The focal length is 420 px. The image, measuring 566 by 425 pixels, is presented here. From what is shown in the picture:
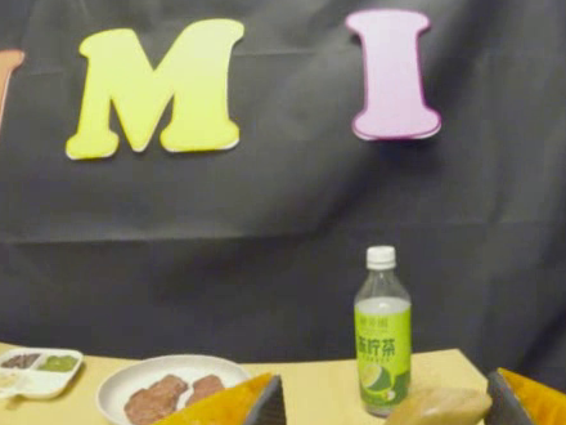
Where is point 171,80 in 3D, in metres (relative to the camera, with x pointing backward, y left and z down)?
(-0.742, 0.223, -0.279)

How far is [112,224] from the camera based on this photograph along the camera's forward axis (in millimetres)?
740

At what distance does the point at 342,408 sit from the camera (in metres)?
0.435

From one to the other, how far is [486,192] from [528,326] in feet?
1.049

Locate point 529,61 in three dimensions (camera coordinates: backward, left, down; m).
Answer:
(-0.686, -0.480, -0.359)

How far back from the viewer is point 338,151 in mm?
724

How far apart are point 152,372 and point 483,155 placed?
0.699 meters

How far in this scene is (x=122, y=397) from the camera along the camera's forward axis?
1.496 feet

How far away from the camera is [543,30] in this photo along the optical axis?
676 mm

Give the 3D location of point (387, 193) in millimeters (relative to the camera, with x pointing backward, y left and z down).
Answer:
(-729, -187, -38)

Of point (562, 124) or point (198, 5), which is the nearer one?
point (562, 124)

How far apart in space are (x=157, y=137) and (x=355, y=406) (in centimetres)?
60.6

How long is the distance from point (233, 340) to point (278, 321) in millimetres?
98

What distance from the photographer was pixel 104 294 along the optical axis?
0.741 m

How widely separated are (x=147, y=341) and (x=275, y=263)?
1.031 ft

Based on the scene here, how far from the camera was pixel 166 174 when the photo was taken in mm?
747

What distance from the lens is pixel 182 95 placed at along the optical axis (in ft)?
2.443

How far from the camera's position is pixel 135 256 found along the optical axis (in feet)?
2.434

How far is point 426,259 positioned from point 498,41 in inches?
20.72
